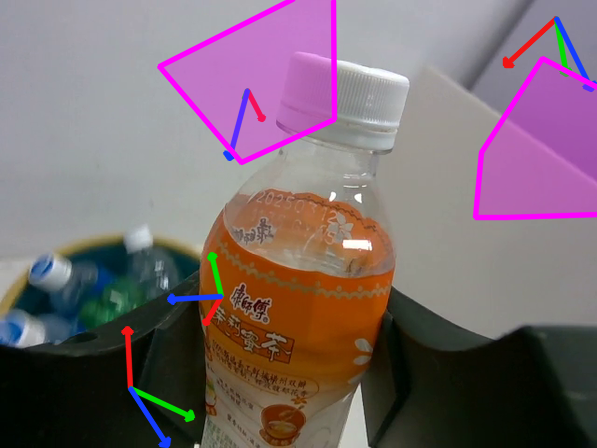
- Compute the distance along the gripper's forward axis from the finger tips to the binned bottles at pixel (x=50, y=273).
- 0.112 metres
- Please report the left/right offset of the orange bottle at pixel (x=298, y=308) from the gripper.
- right by 0.005 metres
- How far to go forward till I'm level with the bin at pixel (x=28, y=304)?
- 0.087 metres
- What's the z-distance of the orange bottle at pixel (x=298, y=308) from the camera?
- 0.082 metres
